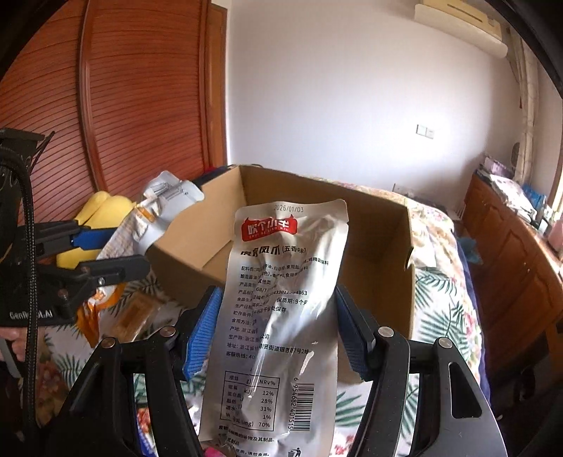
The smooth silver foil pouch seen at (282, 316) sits 9.6 cm from the camera.
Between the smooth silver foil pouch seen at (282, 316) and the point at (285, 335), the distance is 0.9 cm.
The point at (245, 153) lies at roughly 222.0 cm from the camera.
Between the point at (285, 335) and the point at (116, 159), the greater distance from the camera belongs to the point at (116, 159).
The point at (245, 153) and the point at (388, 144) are 145.4 cm apart.
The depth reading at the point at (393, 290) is 21.3 cm.
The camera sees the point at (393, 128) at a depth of 149.0 cm.
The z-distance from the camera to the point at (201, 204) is 31.9 cm.
